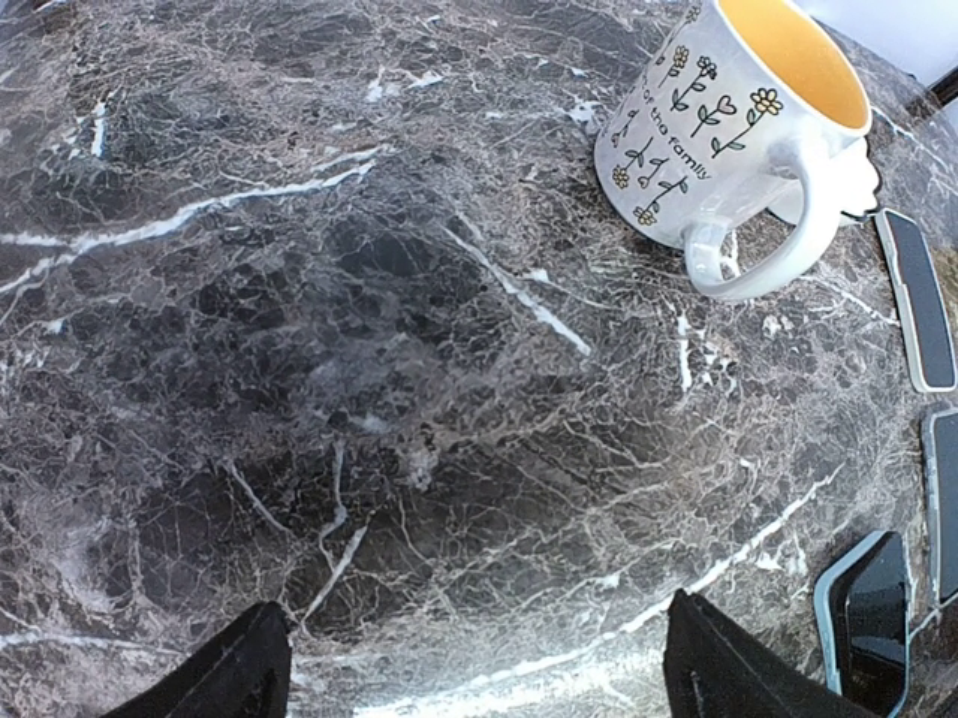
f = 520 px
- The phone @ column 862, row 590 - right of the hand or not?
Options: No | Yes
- Yes
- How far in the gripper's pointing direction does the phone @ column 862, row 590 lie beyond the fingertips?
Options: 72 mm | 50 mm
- 72 mm
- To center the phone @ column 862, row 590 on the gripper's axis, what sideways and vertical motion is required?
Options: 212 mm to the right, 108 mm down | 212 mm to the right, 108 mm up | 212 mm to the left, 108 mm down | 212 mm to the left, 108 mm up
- 212 mm to the right, 108 mm down
